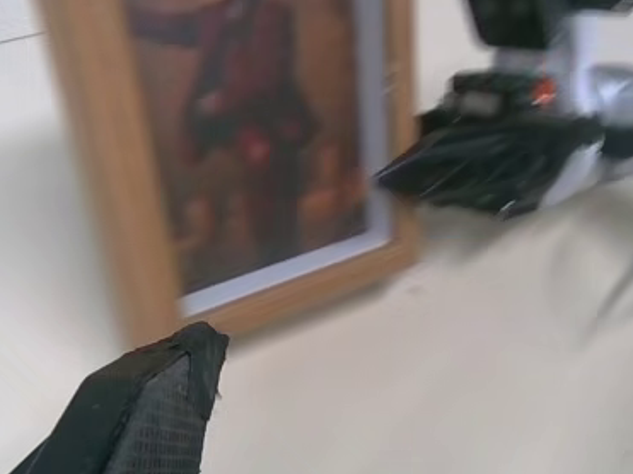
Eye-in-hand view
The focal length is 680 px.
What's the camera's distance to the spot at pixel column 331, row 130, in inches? 9.7 in
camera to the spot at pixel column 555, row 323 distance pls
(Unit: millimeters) 297 mm
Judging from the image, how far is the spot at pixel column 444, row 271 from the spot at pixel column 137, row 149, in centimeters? 15.3 cm
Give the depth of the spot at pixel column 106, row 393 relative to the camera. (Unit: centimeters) 7.7 cm
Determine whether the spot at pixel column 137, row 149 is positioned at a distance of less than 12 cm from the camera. no
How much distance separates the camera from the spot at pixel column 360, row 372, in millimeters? 255 mm
